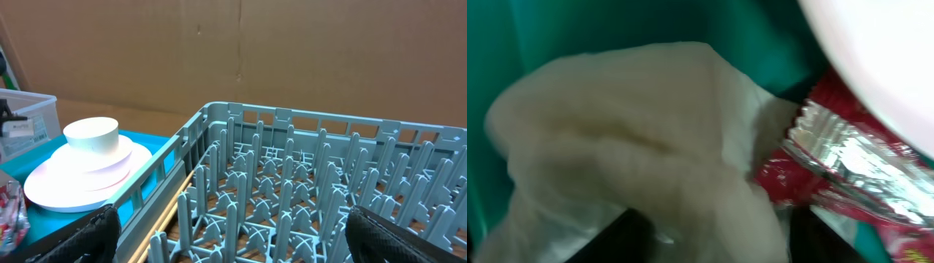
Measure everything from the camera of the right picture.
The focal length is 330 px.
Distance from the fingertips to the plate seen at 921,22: 3in.
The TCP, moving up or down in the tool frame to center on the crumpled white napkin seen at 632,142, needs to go 1in up.
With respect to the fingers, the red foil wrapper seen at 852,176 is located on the right.
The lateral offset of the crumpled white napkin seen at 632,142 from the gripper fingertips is 1in left.
